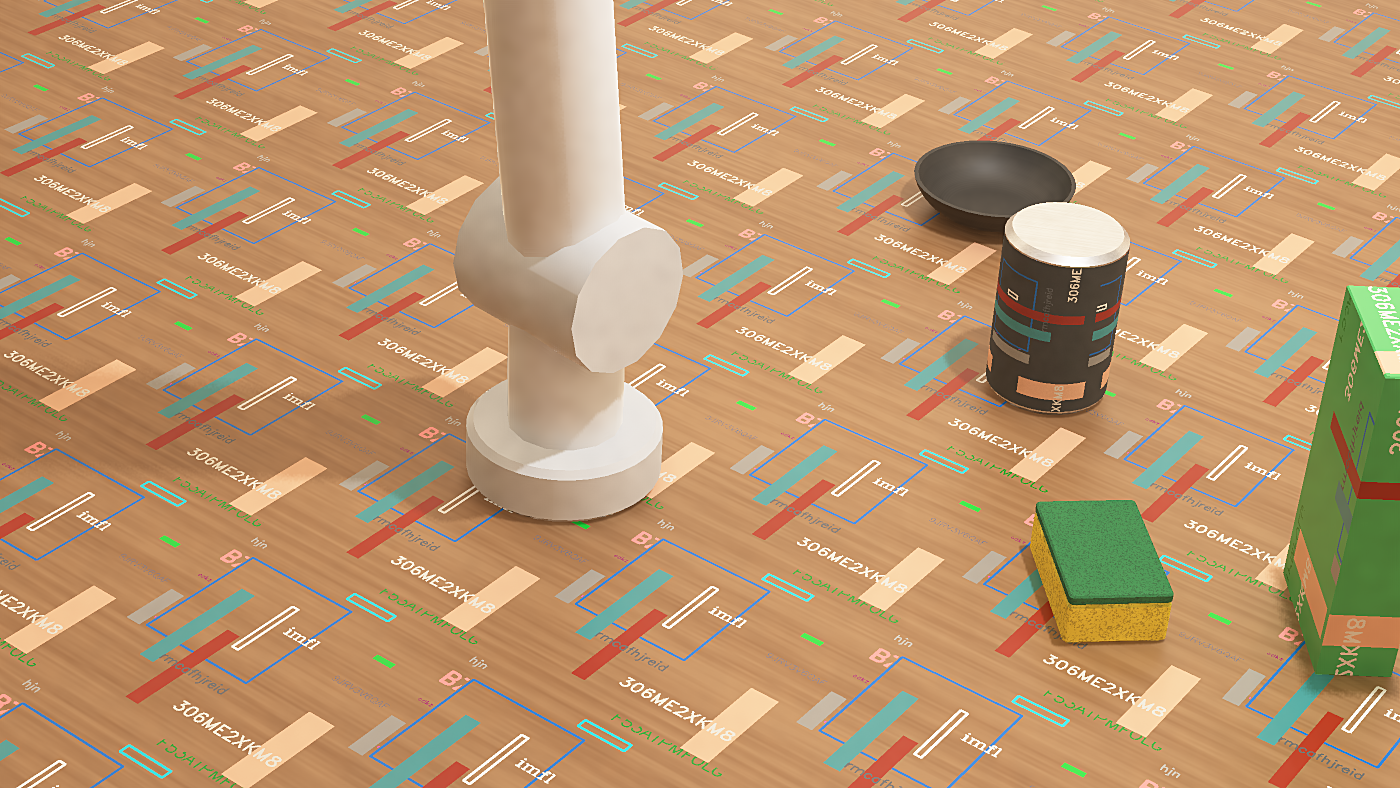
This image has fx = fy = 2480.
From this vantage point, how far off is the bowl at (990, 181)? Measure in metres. 1.73
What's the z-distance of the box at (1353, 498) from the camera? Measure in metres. 1.25
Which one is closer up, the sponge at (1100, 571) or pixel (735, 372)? sponge at (1100, 571)
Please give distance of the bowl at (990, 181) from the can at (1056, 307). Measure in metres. 0.30
